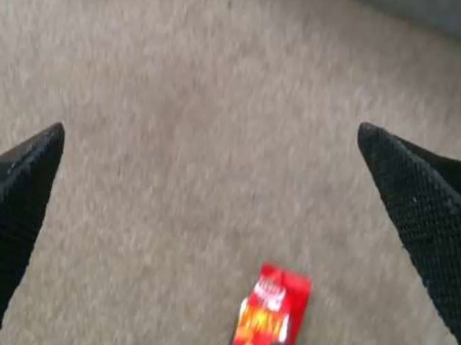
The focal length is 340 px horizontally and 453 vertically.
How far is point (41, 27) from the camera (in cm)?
32.1
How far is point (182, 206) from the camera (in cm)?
25.9
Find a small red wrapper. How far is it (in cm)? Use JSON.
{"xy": [271, 309], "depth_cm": 22.9}
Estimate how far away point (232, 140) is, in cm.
27.9
